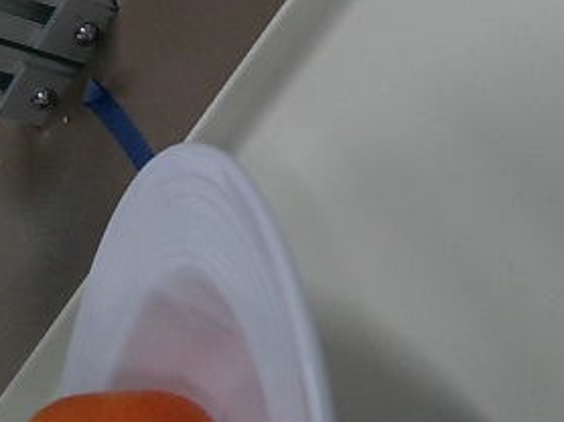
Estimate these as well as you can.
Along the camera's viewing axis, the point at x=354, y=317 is 10.3 inches out.
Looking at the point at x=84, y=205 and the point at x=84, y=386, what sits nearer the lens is the point at x=84, y=386.
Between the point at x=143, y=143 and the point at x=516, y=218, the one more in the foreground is the point at x=516, y=218.
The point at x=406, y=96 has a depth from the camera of 10.2 inches.
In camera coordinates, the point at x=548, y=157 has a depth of 9.0 inches.
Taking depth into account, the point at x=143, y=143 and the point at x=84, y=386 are 4.2 inches apart.
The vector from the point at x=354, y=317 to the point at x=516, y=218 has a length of 2.2 inches.
